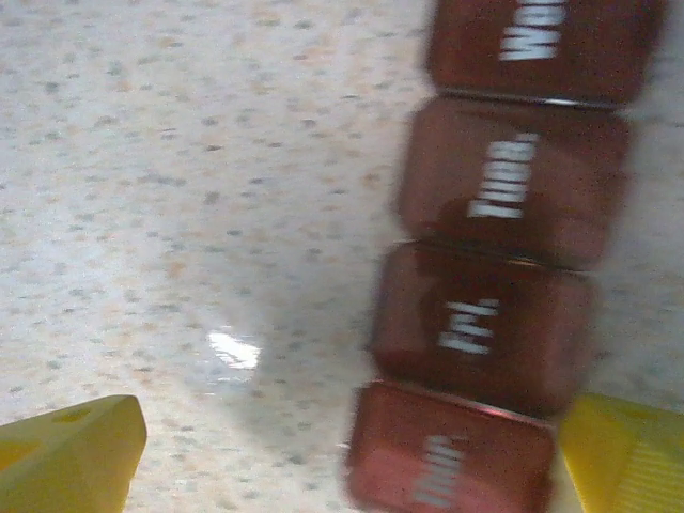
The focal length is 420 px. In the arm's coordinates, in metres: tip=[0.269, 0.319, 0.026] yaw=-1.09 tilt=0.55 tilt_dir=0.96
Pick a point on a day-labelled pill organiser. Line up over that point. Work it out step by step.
Day-labelled pill organiser: pixel (492, 289)
Where the gripper would land: (349, 416)
Offset right in the picture ≈ 0.030 m
Offset up in the picture ≈ 0.029 m
Picture right, in the arm's axes = (cos(yaw), sin(yaw)) = (cos(-1.09), sin(-1.09)) = (0.462, -0.887)
Picture up, in the arm's axes = (-sin(yaw), cos(yaw)) = (0.887, 0.462)
Move = offset right × picture right + offset up × picture up = 0.030 × (0.462, -0.887) + 0.029 × (0.887, 0.462) = (0.040, -0.013) m
Goal = tip + move = (0.269, 0.319) + (0.040, -0.013) = (0.309, 0.306) m
Distance to move = √(0.040² + (-0.013)²) = 0.042 m
Lined up to begin with (within 0.02 m)? 0.042 ≥ 0.02, so no
